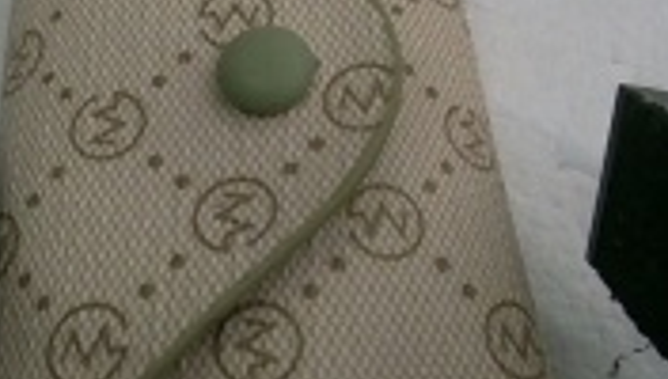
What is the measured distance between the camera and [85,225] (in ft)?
0.26

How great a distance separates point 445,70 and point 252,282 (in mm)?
40

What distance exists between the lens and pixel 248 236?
7.7 centimetres

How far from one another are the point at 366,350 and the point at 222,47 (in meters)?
0.04

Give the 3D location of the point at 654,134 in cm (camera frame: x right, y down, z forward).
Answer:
(3.3, -0.6, 9.3)

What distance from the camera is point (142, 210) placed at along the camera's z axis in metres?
0.08

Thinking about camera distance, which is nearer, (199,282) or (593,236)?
(199,282)

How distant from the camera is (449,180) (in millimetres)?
92

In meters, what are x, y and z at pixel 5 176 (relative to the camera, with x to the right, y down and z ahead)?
(-0.035, -0.001, 0.085)

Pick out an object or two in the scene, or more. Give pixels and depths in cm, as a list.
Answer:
- snap button (259, 73): 8.4 cm

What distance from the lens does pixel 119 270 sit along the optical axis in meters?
0.08

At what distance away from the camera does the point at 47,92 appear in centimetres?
8.8

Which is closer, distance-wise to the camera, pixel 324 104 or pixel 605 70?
pixel 324 104

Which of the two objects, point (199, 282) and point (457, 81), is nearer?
point (199, 282)

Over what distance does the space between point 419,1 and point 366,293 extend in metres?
0.04

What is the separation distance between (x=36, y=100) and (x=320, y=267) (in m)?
0.04

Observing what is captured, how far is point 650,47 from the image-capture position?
0.13 metres

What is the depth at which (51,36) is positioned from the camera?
3.62 inches
